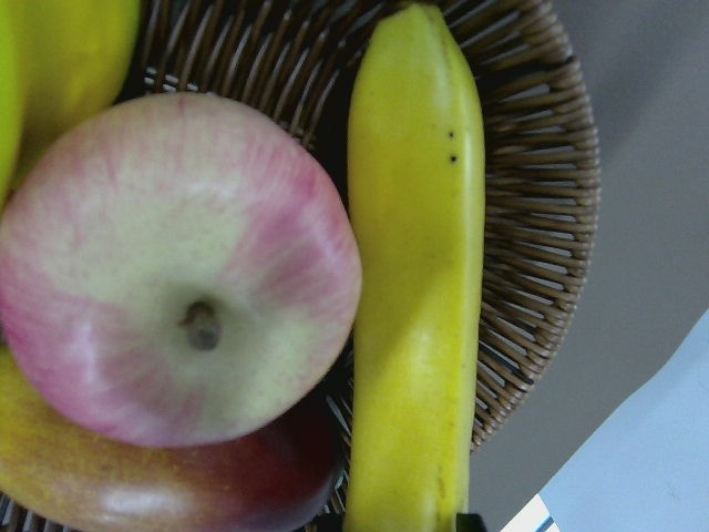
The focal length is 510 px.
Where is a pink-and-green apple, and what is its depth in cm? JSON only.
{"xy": [181, 270], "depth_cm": 10.6}
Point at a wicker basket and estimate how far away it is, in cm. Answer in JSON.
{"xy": [284, 58], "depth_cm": 15.0}
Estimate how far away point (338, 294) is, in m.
0.121
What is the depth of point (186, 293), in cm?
10.8
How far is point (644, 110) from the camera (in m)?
0.191
